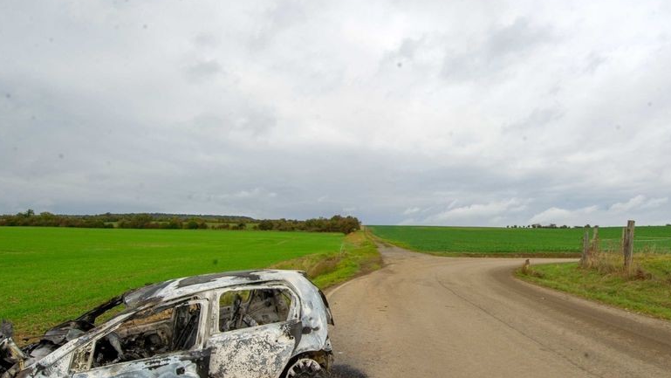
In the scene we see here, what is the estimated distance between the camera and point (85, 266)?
27548mm

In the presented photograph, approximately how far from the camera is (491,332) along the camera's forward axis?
980cm

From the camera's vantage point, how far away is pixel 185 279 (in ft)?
21.2

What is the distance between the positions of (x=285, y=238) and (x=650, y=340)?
6755 centimetres

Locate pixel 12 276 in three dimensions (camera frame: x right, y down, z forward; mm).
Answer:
(-14312, 3931, 22733)

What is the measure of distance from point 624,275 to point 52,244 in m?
49.3

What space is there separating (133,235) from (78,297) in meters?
63.3

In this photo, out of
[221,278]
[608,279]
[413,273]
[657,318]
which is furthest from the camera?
[413,273]

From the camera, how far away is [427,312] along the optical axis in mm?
12154

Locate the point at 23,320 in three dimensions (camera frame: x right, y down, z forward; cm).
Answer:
(-778, 334, 1279)

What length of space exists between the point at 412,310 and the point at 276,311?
6.32 meters

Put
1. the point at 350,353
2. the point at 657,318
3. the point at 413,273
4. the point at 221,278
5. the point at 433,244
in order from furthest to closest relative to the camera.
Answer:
the point at 433,244
the point at 413,273
the point at 657,318
the point at 350,353
the point at 221,278

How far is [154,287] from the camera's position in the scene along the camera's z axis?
6338 millimetres

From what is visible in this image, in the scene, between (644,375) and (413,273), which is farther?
(413,273)

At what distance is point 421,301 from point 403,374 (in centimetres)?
702

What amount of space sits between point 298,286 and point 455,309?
7.31 metres

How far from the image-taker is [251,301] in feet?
24.5

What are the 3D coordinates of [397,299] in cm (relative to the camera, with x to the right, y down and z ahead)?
(193, 340, 1450)

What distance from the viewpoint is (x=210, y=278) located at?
6.34m

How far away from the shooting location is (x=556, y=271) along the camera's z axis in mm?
22365

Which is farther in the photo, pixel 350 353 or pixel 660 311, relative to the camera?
pixel 660 311

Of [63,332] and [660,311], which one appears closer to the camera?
[63,332]

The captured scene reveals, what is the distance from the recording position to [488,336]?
9.42 meters
